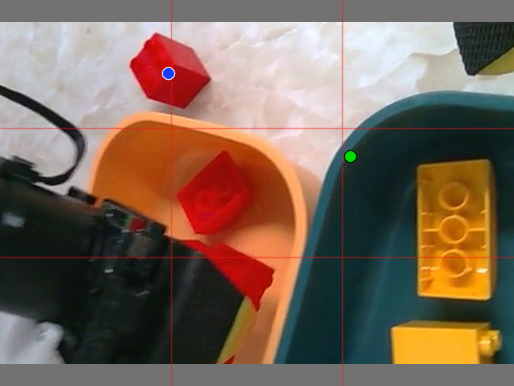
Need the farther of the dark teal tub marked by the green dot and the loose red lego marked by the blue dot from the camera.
loose red lego
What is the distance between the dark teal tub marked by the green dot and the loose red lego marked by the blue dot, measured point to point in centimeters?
16
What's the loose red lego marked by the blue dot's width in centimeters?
5
